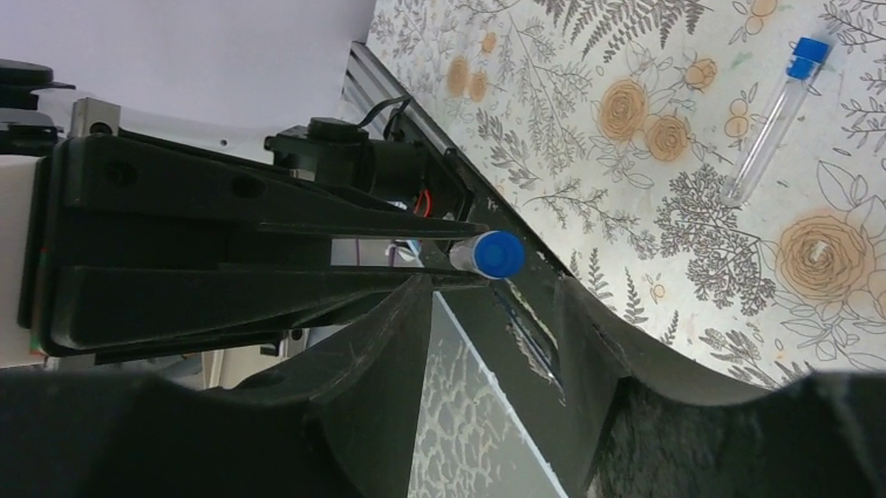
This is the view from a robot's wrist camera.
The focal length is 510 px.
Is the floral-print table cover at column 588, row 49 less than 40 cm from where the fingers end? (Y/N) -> Y
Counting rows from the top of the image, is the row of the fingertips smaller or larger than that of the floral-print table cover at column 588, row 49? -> larger
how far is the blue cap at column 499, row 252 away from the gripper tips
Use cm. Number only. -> 1.4
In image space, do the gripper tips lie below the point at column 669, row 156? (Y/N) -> Y
